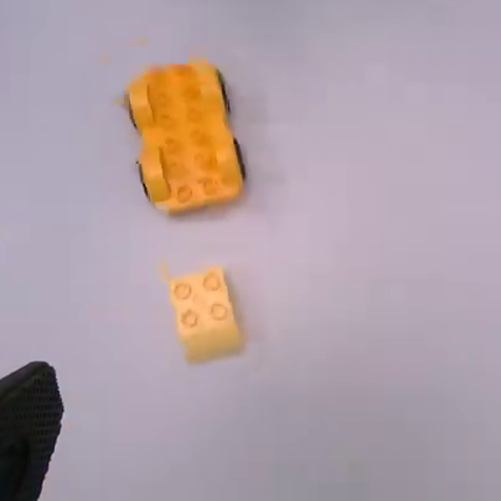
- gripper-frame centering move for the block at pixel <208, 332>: Left by 4.5 centimeters, down by 10.5 centimeters.
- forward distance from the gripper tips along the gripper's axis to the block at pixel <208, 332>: 14.0 centimeters.
